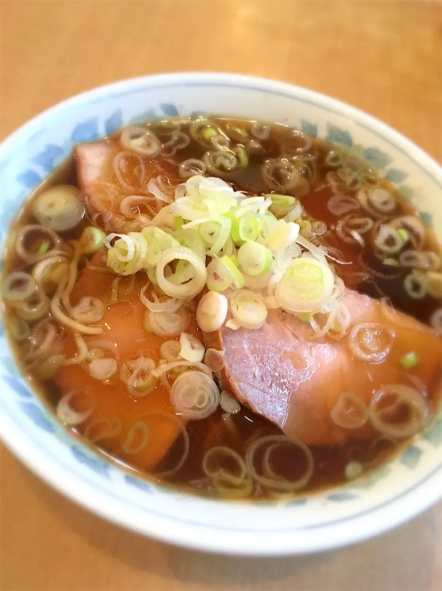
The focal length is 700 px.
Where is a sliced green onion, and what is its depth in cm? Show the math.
Location: (305, 286)
Opposite edges: (279, 305), (329, 267)
Apparent size = √((329 - 279)² + (305 - 267)²) = 63 px
True size ≈ 2.3 cm
Distance from the camera = focal length × true size / apparent size = 700 × 2.3 / 63 = 25.6 cm
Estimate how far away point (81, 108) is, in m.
0.29
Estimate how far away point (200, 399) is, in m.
0.25
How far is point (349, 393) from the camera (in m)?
0.26
